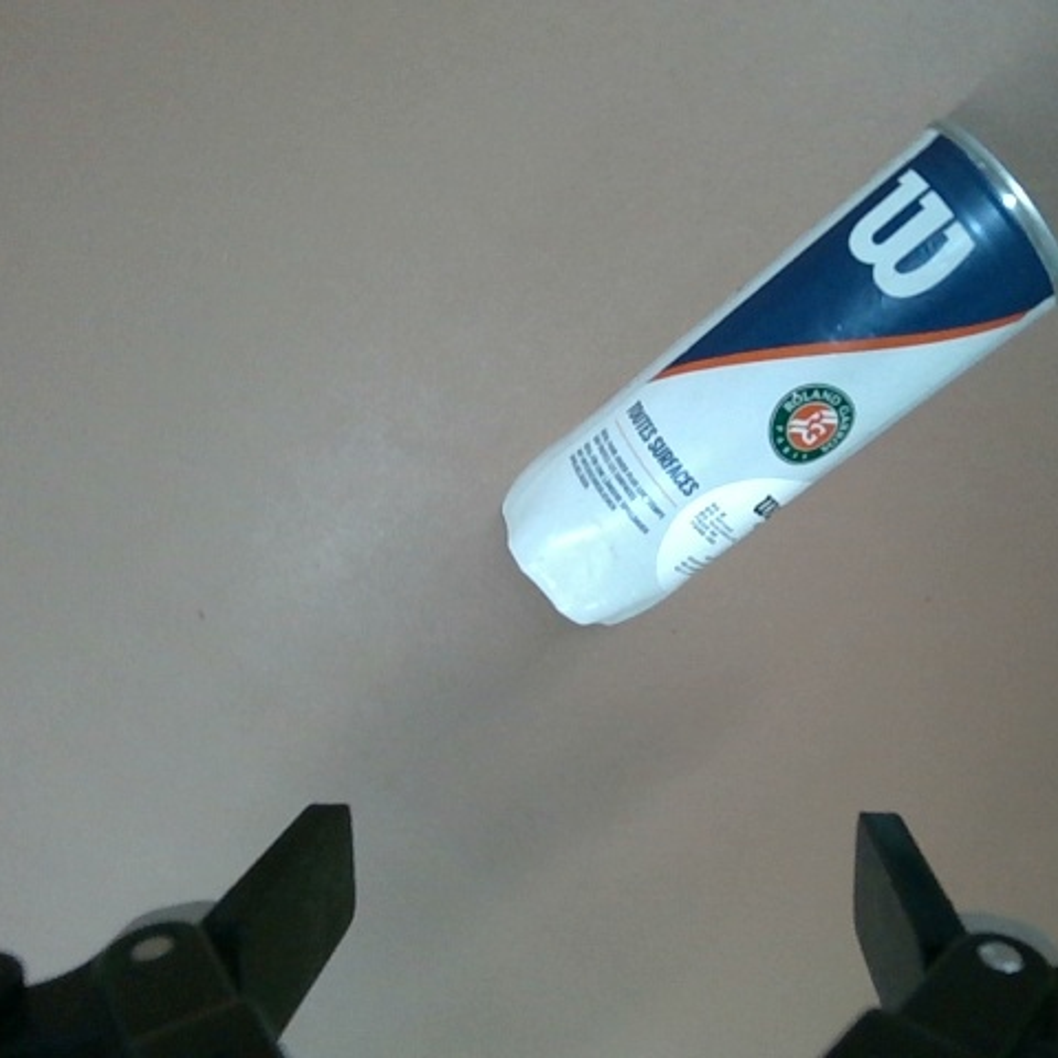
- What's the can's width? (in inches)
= 2.7
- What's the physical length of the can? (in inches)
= 8.1
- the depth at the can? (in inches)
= 11.2
